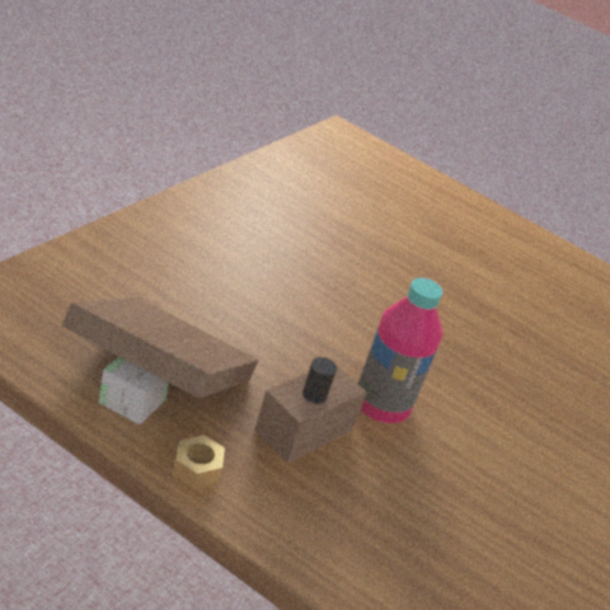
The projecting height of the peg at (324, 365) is 3.5 cm.
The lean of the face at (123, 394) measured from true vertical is 0°.
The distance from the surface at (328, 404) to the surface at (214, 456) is 11.1 cm.
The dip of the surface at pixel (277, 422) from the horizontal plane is 90°.
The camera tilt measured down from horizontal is 36°.
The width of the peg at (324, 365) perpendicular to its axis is 2.4 cm.
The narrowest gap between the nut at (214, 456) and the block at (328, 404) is 5.3 cm.
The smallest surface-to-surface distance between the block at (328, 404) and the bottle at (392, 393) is 2.7 cm.
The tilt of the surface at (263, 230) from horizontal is 0°.
